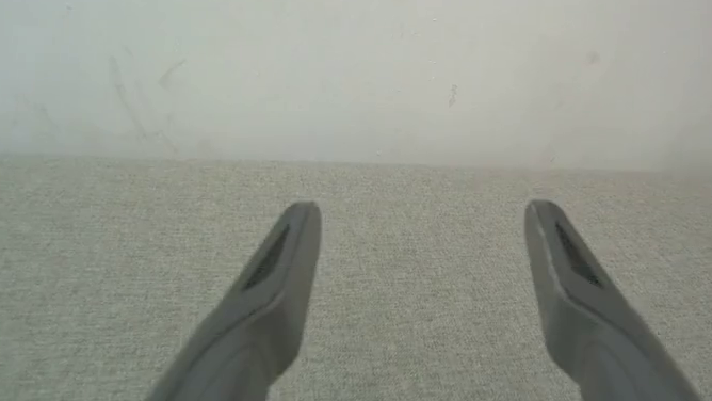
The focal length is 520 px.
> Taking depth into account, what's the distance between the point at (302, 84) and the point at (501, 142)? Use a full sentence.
The point at (501, 142) lies at a distance from the point at (302, 84) of about 19.4 cm.
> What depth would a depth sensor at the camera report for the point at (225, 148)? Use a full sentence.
The estimated depth of the point at (225, 148) from the camera is 47.1 cm.
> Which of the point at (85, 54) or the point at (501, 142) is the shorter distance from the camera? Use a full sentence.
For the point at (85, 54) versus the point at (501, 142), closer to the camera is the point at (85, 54).
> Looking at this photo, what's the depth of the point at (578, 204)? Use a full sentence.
The z-distance from the camera to the point at (578, 204) is 31.8 cm.
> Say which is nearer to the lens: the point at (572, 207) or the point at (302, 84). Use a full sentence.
Depth-wise, of the point at (572, 207) and the point at (302, 84), the nearer is the point at (572, 207).
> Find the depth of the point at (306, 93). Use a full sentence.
Looking through the camera, the point at (306, 93) is about 44.2 cm away.
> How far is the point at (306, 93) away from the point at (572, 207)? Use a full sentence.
Going straight from the point at (306, 93) to the point at (572, 207) covers 23.5 cm.
